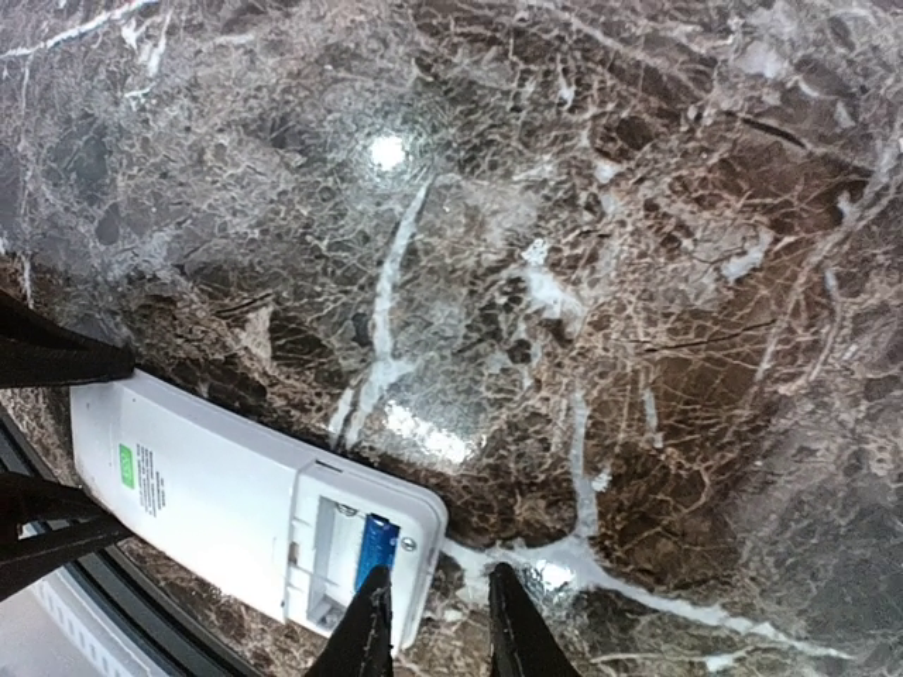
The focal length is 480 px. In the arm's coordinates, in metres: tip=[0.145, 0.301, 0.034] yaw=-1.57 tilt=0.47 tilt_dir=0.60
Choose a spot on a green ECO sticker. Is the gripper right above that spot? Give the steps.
Green ECO sticker: pixel (127, 464)
Spot straight below the gripper: (466, 536)
Offset right in the picture ≈ -0.106 m
Offset up in the picture ≈ 0.010 m
Picture right, in the arm's axes = (cos(yaw), sin(yaw)) = (cos(-1.57), sin(-1.57)) = (0.001, -1.000)
Picture up, in the arm's axes = (-sin(yaw), cos(yaw)) = (1.000, 0.001)
Move = offset right × picture right + offset up × picture up = -0.106 × (0.001, -1.000) + 0.010 × (1.000, 0.001) = (0.010, 0.106) m
New position = tip + move = (0.145, 0.301) + (0.010, 0.106) = (0.155, 0.407) m
Distance to move = √(0.010² + 0.106²) = 0.106 m
Lined up (within 0.02 m)? 0.106 ≥ 0.02, so no
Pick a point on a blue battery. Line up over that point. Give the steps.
Blue battery: pixel (381, 535)
Spot straight below the gripper: (466, 536)
Offset right in the picture ≈ -0.018 m
Offset up in the picture ≈ 0.004 m
Picture right, in the arm's axes = (cos(yaw), sin(yaw)) = (cos(-1.57), sin(-1.57)) = (0.001, -1.000)
Picture up, in the arm's axes = (-sin(yaw), cos(yaw)) = (1.000, 0.001)
Move = offset right × picture right + offset up × picture up = -0.018 × (0.001, -1.000) + 0.004 × (1.000, 0.001) = (0.004, 0.018) m
New position = tip + move = (0.145, 0.301) + (0.004, 0.018) = (0.149, 0.319) m
Distance to move = √(0.004² + 0.018²) = 0.018 m
Lined up before the move (within 0.02 m)? 0.018 < 0.02, so yes
